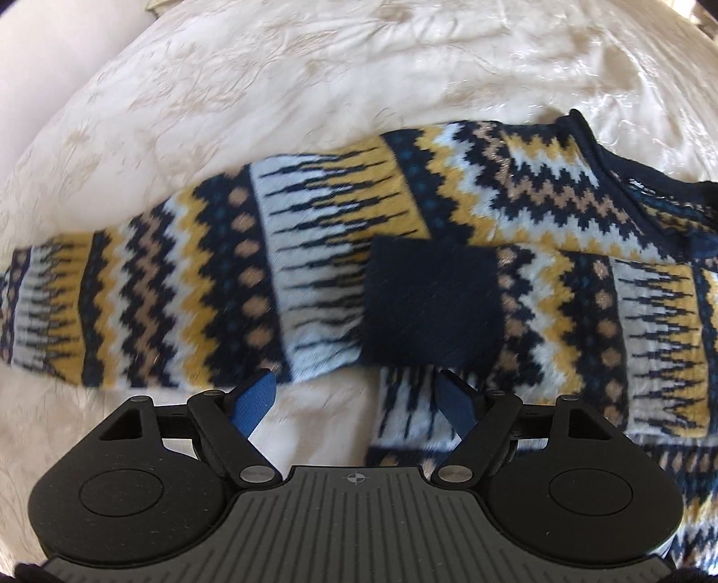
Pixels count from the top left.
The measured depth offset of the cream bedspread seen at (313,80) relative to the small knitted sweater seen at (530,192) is 5.3 centimetres.
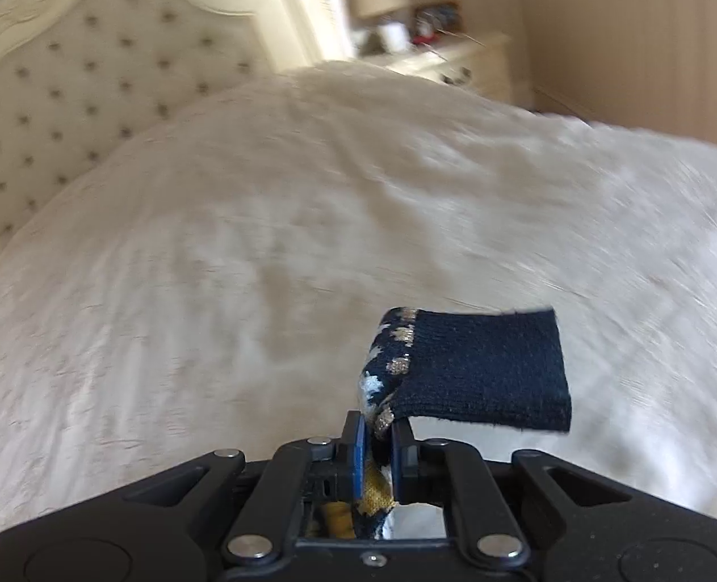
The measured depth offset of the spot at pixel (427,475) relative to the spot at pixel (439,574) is 4.2 centimetres.
